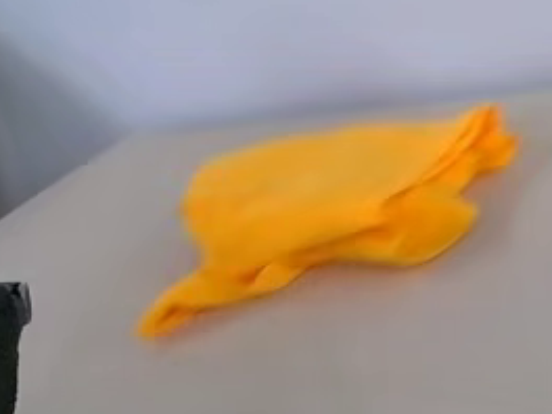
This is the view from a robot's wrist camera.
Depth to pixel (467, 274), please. Its depth is about 17.8 inches.
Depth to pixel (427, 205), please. Its depth is about 19.1 inches.
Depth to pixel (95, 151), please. Its depth is about 38.4 inches.
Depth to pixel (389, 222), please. Its depth is about 19.2 inches.
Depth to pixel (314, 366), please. Its depth is about 16.7 inches.
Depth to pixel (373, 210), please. Its depth is about 19.1 inches.
